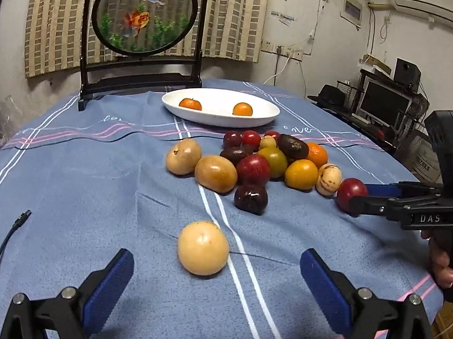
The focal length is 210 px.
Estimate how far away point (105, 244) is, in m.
0.148
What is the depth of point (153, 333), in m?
0.100
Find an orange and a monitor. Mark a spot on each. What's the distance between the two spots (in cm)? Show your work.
Orange: pixel (301, 174), depth ≈ 22.8 cm
Monitor: pixel (381, 103), depth ≈ 108.1 cm
Difference in the image plane ≈ 132.2 cm
Depth difference = 108.1 - 22.8 = 85.3 cm
Total distance = √(difference in the image plane² + depth difference²) = √(132.2² + 85.3²) = 157.3 cm
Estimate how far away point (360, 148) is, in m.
0.378
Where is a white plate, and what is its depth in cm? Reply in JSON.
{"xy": [219, 103], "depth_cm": 47.6}
